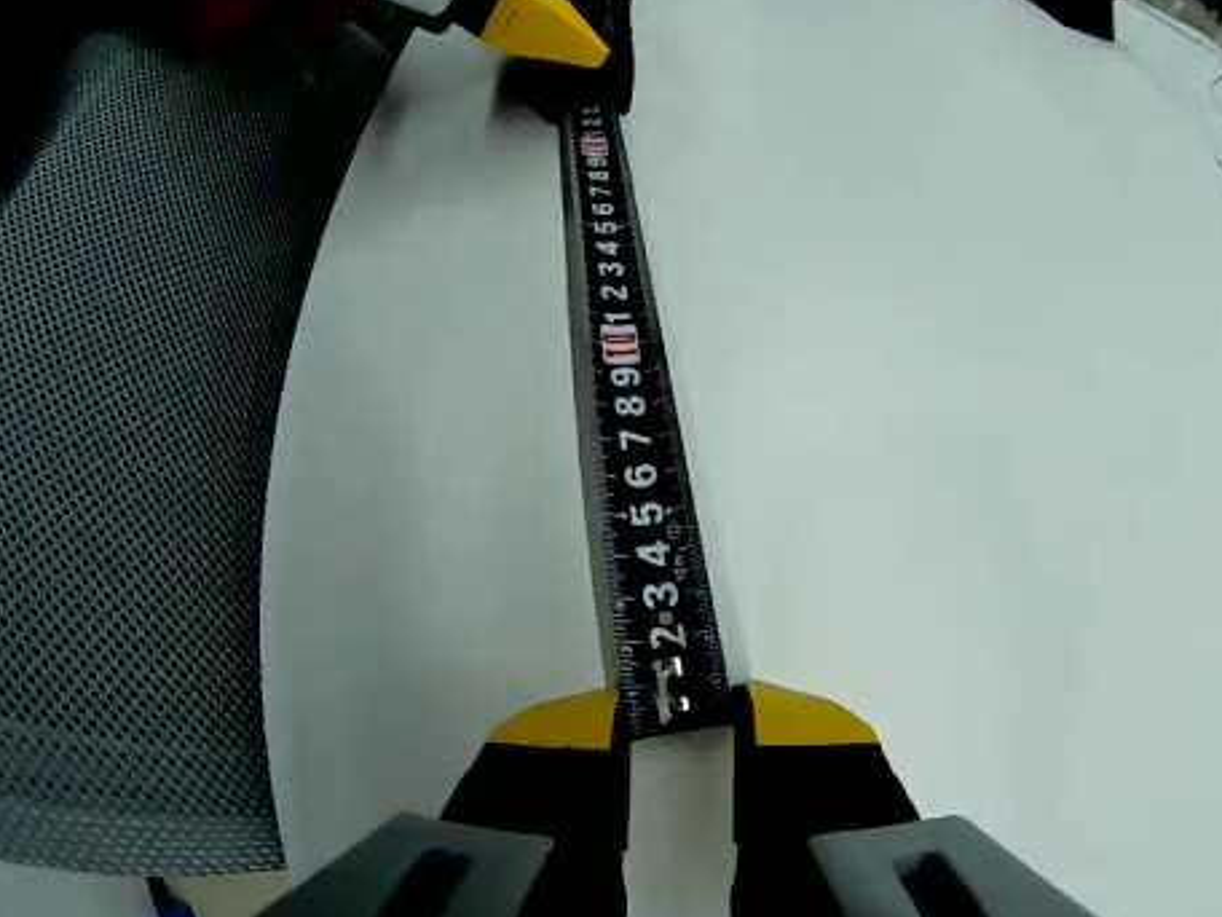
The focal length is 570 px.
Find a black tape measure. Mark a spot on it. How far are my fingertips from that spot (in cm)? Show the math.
Where the fingertips would meet: at (701, 665), depth ≈ 12.5 cm
Black tape measure: at (652, 569), depth ≈ 12.3 cm
Forward = object depth − fingertip depth = 12.3 − 12.5 = -0.2 cm
Right of the fingertips ≈ -1.1 cm
Down from the fingertips ≈ -2.5 cm
Straight-line distance = √(forward² + right² + down²) = √((-0.2)² + (-1.1)² + (-2.5)²) = 2.7 cm
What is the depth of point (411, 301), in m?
0.179
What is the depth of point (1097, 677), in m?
0.117
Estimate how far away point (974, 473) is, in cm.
14.8
